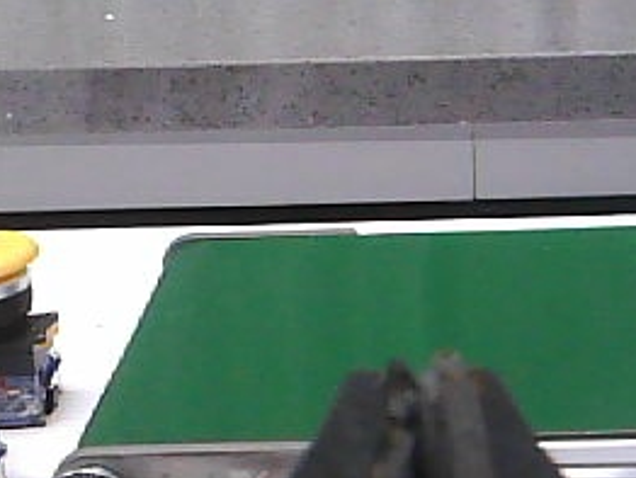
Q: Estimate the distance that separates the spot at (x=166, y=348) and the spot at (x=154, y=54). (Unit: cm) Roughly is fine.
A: 29 cm
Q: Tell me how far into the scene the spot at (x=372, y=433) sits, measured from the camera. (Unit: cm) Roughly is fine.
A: 10 cm
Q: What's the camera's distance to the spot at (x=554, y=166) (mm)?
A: 662 mm
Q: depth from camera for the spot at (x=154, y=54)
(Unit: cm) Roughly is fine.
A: 67 cm
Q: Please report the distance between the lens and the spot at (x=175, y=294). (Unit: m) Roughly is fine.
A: 0.46 m
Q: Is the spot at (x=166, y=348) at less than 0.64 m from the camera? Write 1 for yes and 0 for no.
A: 1
